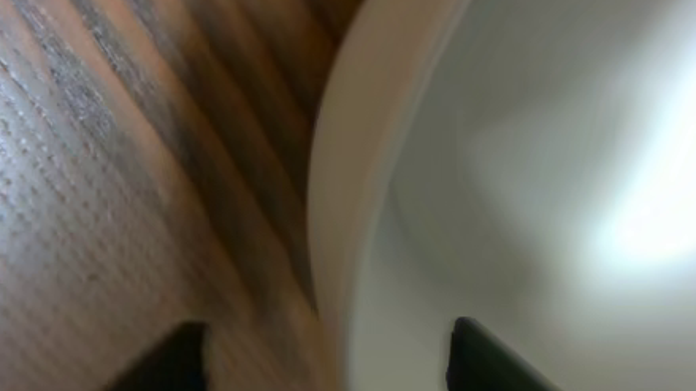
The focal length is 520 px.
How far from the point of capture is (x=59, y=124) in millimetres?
103

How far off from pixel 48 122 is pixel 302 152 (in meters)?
0.056

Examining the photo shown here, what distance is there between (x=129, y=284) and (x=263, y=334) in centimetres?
4.0

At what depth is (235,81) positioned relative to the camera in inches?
4.44

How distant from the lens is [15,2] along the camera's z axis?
9.2cm

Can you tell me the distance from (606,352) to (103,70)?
0.160m

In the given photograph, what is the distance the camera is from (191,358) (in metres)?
0.084

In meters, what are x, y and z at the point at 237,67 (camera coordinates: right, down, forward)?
(-0.025, -0.029, 0.112)

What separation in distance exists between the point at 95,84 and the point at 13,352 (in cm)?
6.8

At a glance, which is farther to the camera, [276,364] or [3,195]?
[276,364]

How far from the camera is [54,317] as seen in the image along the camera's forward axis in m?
0.119

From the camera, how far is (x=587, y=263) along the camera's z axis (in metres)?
0.168

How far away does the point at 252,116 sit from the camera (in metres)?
0.117

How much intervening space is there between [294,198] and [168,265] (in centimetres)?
3.5

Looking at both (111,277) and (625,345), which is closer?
(111,277)

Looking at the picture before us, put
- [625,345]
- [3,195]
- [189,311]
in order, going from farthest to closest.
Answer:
[625,345]
[189,311]
[3,195]

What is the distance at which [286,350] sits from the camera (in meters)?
0.148

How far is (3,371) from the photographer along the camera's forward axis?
0.119 m

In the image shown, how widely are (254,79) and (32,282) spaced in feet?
0.225

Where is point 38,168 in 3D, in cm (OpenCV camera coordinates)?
(-6.6, -0.6, 10.5)

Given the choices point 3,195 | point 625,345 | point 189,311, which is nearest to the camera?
point 3,195

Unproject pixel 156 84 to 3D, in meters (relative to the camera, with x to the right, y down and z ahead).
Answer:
(-0.041, -0.024, 0.107)
